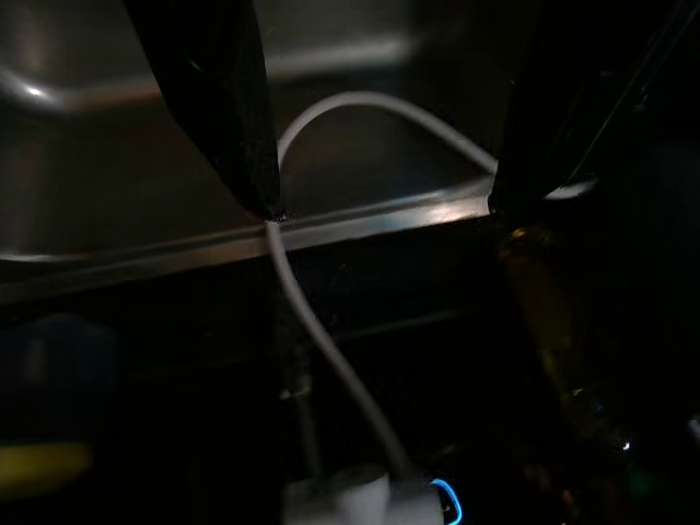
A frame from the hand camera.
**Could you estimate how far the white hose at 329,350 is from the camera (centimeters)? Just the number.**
37

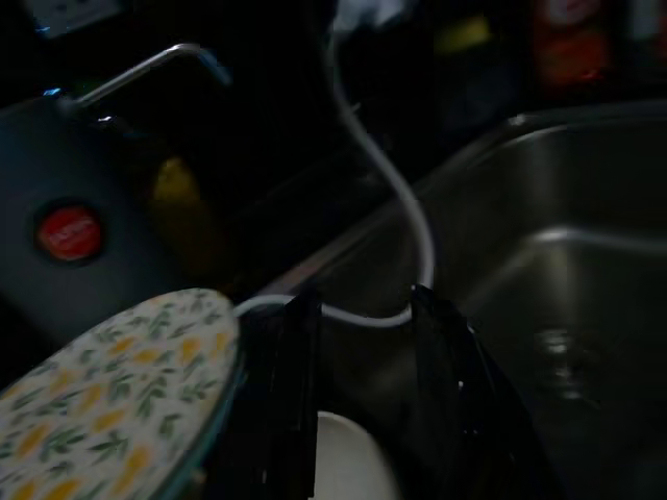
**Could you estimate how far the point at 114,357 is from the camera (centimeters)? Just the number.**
26

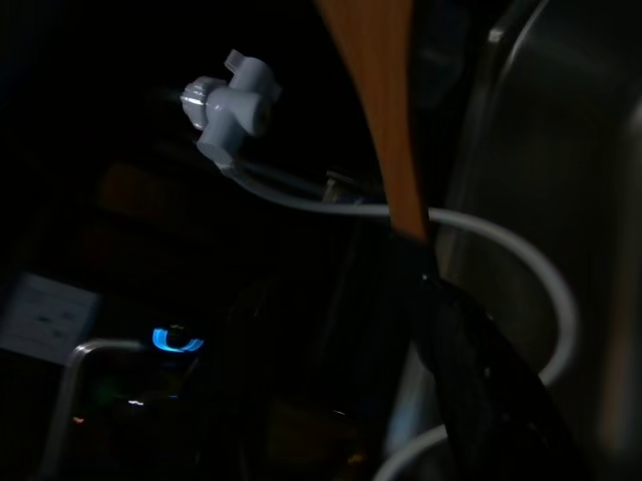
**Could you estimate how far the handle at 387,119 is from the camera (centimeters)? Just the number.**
10

